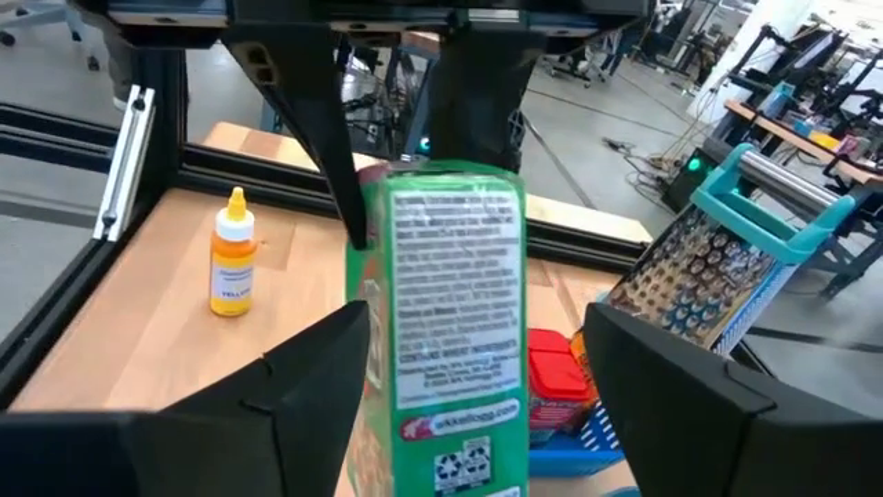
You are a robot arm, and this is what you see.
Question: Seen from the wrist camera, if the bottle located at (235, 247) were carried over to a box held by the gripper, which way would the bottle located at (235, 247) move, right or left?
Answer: Right.

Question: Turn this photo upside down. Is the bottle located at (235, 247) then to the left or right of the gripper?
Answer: Right.

